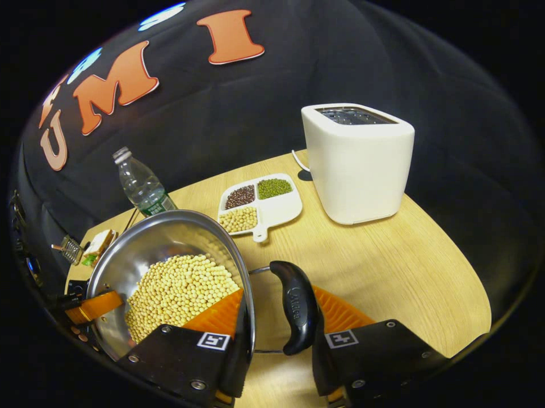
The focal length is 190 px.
Range to the wooden table seen at (393, 266)? A rough figure will do. -> ~17 cm
How far back from the lens is the white toaster seen at (359, 161)? A rough figure will do. -> ~17 cm
What is the depth value of pixel (349, 180)? A rough figure will do. -> ~18 cm
Does pixel (247, 74) or pixel (407, 245) sit farther from the camera? -> pixel (247, 74)
Does pixel (252, 150) fall at a range of less than 100 cm from the camera? -> yes
